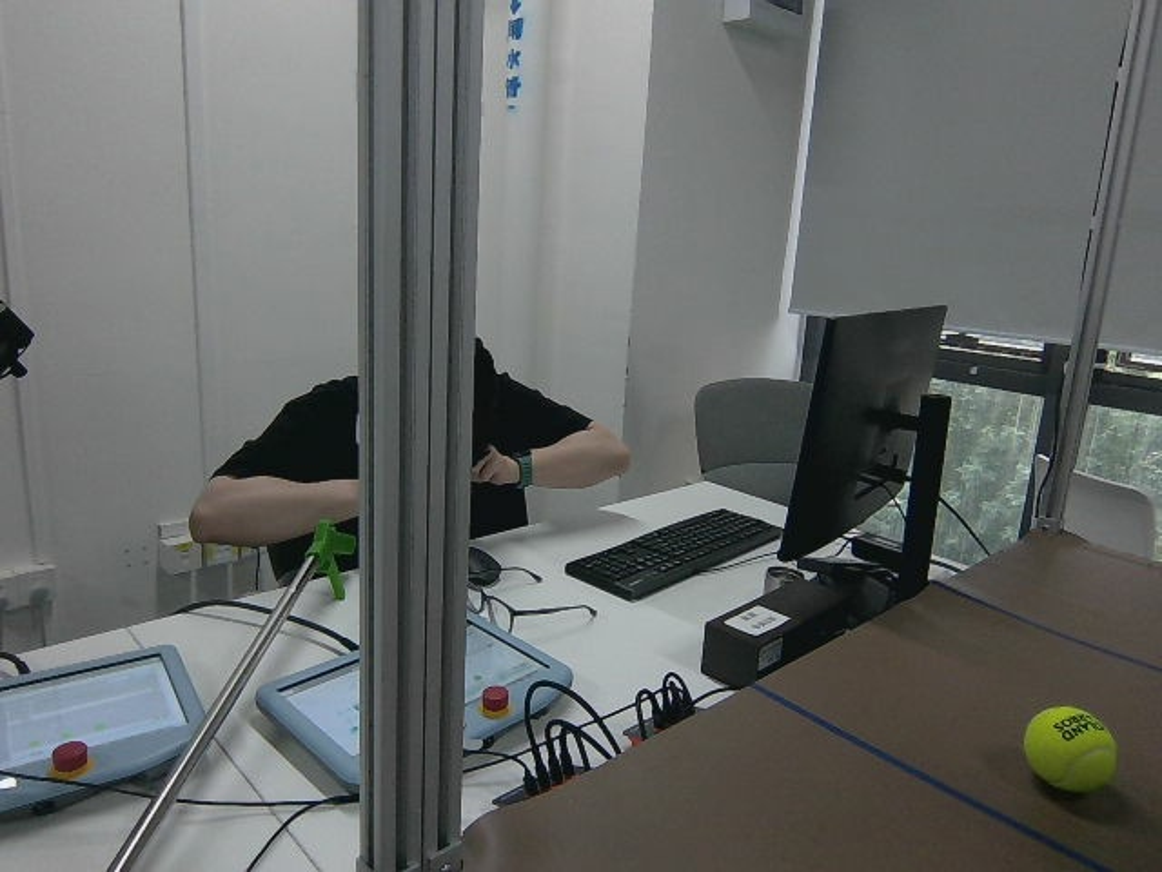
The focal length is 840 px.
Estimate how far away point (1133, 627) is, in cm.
102.8
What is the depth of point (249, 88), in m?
2.097
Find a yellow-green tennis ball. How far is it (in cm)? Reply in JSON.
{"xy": [1072, 749], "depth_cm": 68.3}
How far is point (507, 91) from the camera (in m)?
2.416
